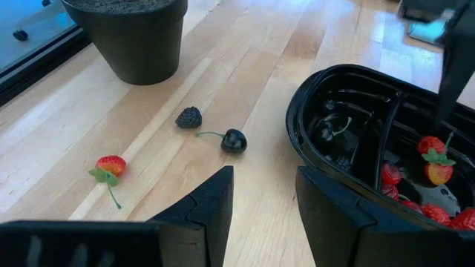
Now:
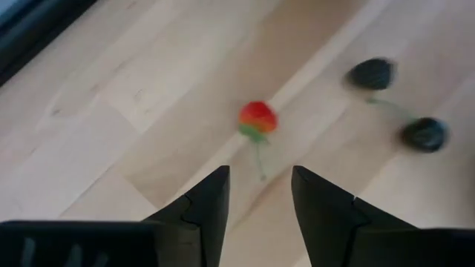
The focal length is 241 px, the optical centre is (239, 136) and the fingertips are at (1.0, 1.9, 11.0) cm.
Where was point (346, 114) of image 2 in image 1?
[182, 147]
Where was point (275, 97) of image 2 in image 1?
[126, 151]
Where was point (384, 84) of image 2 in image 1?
[197, 120]
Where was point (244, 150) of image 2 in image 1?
[104, 196]
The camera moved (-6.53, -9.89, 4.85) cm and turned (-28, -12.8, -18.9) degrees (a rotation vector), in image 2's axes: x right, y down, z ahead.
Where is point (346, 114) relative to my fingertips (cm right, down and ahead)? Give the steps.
Same point in image 1: (182, 147)
Lens distortion: small
With the camera's turn undone = (182, 147) rotated by (28, 12.8, 18.9) degrees = (254, 12)
Shift in y = 12 - 114 = -102 px
Pixels from centre = 12 - 136 = -124 px
Depth = (focal length * move down - pixels from centre * move ahead) / shift = (241 * (-9.89) - (-124) * 4.85) / (-102) = (-2383.49 - (-601.4)) / (-102) = -1782.09 / (-102) = 17.5 cm
Right of the camera = (x - centre x) * depth / focal length = (346 - 239) * 17.5 / 241 = 7.8 cm
Down from the camera = (y - centre y) * depth / focal length = (114 - 136) * 17.5 / 241 = -1.6 cm
Offset = (right, down, depth) - fingertips = (7.8, -1.6, 17.5) - (1.0, 1.9, 11.0) = (6.8, -3.5, 6.5) cm
If I closed now, would that point be between the fingertips? no
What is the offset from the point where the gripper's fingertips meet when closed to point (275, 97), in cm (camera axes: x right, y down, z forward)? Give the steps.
Same point in image 1: (126, 151)
Lens distortion: small
With the camera's turn undone = (126, 151) rotated by (28, 12.8, 18.9) degrees = (198, 0)
Shift in y = 0 - 97 = -97 px
Pixels from centre = 0 - 136 = -136 px
Depth = (focal length * move down - pixels from centre * move ahead) / shift = (241 * (-9.89) - (-136) * 4.85) / (-97) = (-2383.49 - (-659.6)) / (-97) = -1723.89 / (-97) = 17.8 cm
Right of the camera = (x - centre x) * depth / focal length = (275 - 239) * 17.8 / 241 = 2.7 cm
Down from the camera = (y - centre y) * depth / focal length = (97 - 136) * 17.8 / 241 = -2.9 cm
Offset = (right, down, depth) - fingertips = (2.7, -2.9, 17.8) - (1.0, 1.9, 11.0) = (1.7, -4.8, 6.8) cm
If I closed now, would that point be between the fingertips? no
